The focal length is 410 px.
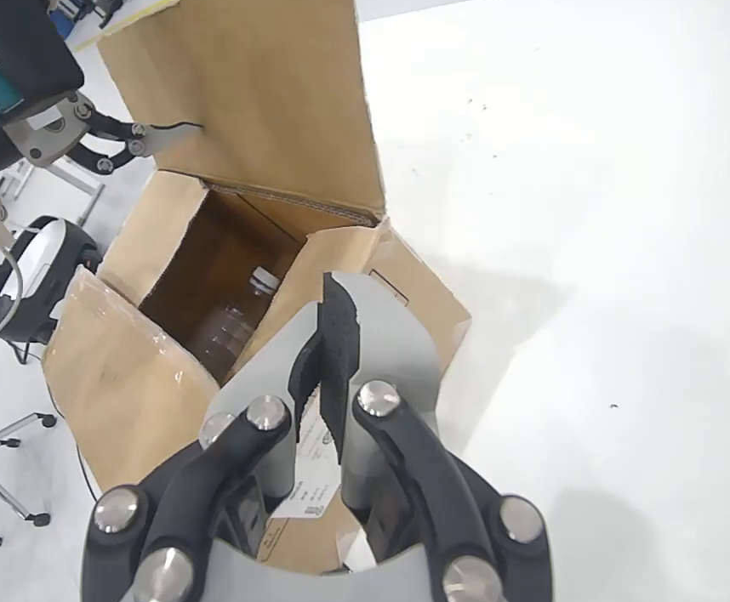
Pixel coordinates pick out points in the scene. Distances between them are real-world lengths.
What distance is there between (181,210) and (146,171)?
91.66 inches

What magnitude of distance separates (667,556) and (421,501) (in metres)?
0.262

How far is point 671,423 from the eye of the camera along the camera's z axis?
0.849 feet

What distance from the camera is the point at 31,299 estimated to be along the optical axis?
178.7 centimetres

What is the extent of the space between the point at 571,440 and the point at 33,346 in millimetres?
2855

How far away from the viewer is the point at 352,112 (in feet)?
0.622

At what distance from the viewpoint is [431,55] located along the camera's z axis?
1.600 ft

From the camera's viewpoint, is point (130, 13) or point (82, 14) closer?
point (130, 13)

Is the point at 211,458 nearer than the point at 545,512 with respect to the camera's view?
Yes

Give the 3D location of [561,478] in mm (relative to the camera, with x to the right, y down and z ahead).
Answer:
(130, 119, 278)

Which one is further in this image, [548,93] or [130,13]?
[130,13]

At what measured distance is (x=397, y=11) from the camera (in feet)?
5.224

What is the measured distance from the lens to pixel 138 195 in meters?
2.183

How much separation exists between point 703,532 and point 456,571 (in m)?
0.267

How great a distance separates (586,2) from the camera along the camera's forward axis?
400mm

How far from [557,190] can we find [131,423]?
374 millimetres

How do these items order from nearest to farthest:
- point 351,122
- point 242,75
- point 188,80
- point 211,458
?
point 211,458
point 351,122
point 242,75
point 188,80

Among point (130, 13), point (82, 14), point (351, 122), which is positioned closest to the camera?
point (351, 122)

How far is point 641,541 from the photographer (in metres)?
0.245

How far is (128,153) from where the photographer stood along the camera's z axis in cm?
26.0

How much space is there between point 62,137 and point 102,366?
17.1 cm

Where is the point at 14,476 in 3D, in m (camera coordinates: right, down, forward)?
(-1.703, 0.856, 1.754)

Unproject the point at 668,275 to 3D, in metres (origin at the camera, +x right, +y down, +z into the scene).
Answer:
(0.207, -0.017, 0.289)
